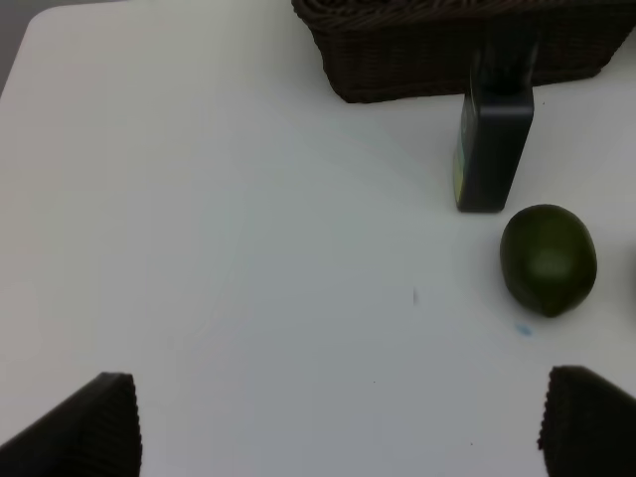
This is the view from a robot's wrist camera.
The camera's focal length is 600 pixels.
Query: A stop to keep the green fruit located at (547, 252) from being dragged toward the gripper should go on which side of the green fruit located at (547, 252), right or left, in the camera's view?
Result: Left.
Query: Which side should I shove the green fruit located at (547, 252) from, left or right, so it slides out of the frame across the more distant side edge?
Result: Right.
